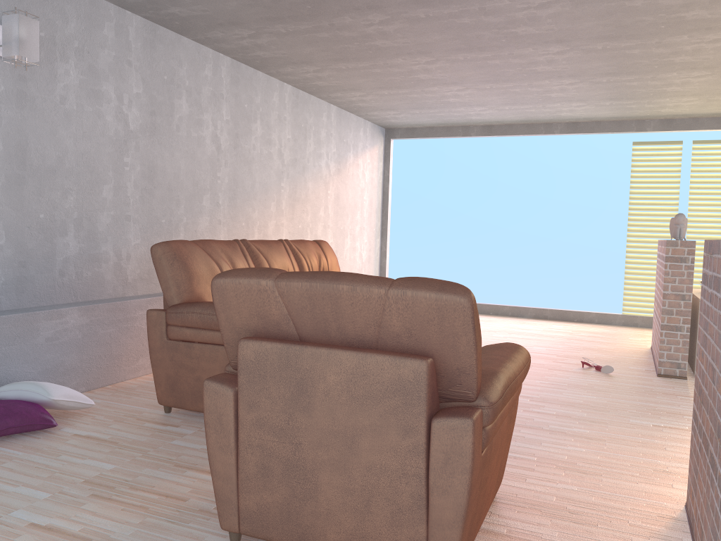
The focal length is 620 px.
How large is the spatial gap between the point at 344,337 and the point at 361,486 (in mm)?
433

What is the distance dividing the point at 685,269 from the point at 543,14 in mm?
2199

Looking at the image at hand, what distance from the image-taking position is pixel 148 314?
338 cm

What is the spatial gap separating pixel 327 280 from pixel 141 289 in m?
3.05

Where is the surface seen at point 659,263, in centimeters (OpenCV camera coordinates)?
(268, -7, 559)

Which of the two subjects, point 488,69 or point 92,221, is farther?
point 488,69

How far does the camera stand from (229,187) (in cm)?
538

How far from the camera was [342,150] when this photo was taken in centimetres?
744

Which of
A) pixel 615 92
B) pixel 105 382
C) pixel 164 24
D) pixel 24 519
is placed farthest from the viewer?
pixel 615 92

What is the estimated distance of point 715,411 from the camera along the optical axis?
1.90 meters

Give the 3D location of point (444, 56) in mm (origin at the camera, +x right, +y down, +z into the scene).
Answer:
(679, -1725, 5041)

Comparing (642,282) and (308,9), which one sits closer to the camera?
(308,9)

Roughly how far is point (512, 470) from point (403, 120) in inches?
231

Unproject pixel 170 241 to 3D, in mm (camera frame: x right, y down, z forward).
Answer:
(-1039, -156, 3418)

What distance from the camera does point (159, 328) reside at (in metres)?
3.35

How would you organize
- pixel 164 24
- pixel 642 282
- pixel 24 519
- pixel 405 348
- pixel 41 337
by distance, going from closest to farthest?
pixel 405 348 → pixel 24 519 → pixel 41 337 → pixel 164 24 → pixel 642 282

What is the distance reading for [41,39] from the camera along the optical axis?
3.61 metres

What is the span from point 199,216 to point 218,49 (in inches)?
53.6

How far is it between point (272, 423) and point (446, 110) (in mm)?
5935

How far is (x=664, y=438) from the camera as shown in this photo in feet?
10.9

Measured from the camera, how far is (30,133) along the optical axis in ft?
11.7

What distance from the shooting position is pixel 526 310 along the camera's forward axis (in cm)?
803
